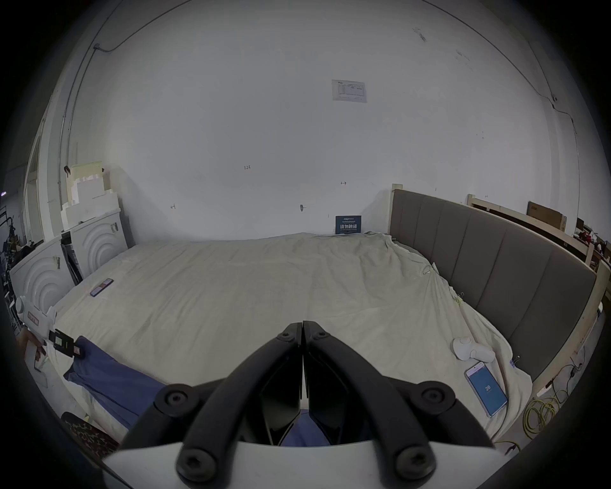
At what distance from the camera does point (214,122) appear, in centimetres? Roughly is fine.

Point (214,122) sits 92 cm from the camera.

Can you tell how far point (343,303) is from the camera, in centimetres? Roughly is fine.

The distance from the camera to point (343,303) is 53 cm.

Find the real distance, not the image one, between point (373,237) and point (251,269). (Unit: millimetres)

A straight line from point (373,237) to point (251,269) would be 738 mm long.

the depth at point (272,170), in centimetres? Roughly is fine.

The distance from the camera to point (272,170) is 107 cm.

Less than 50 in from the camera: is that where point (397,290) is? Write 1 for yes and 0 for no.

1

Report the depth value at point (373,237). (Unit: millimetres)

The distance between the lens and point (373,237) is 1065 mm.

